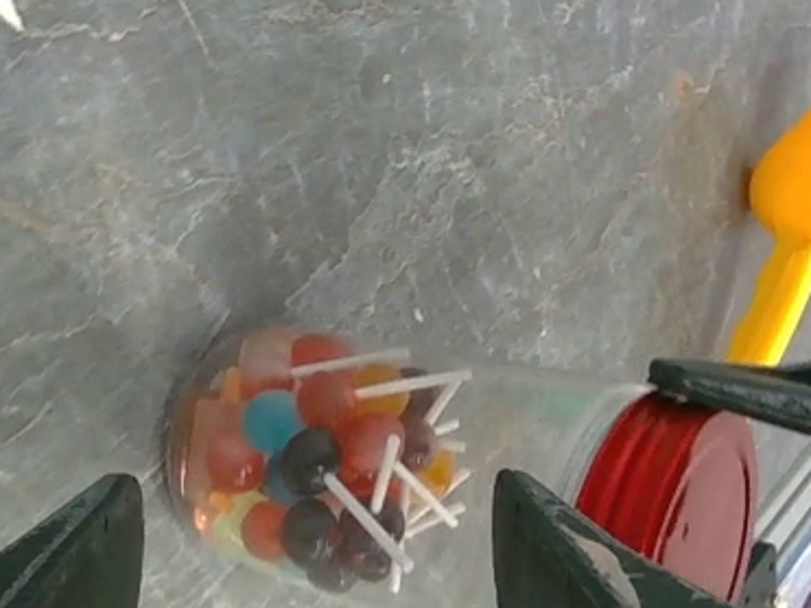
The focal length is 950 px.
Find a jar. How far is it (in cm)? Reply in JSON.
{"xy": [346, 438], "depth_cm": 19.8}
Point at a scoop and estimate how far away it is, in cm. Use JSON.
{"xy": [803, 182], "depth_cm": 46.7}
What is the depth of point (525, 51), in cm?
33.4
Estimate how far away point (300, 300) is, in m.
0.266
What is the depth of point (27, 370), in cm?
20.8
